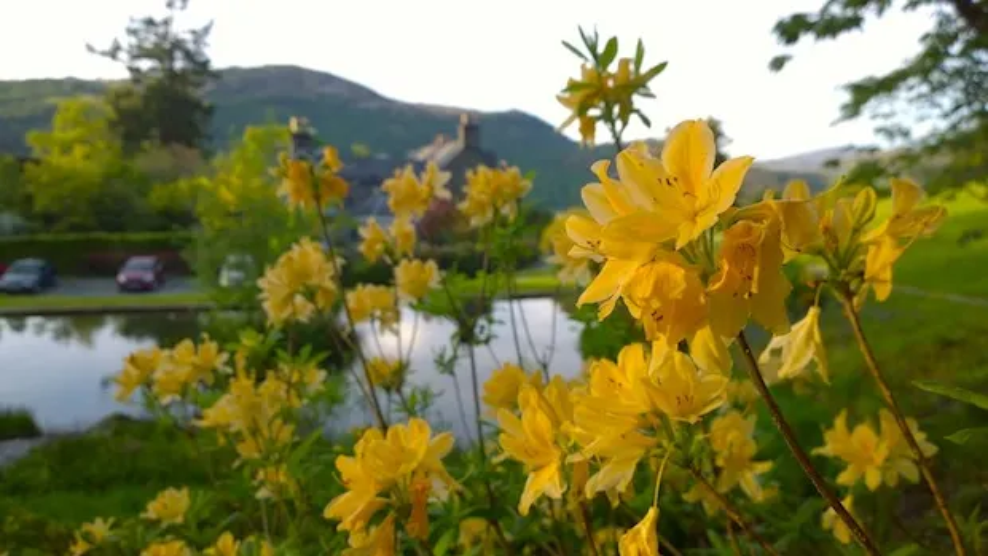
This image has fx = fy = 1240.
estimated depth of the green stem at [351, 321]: 161 cm
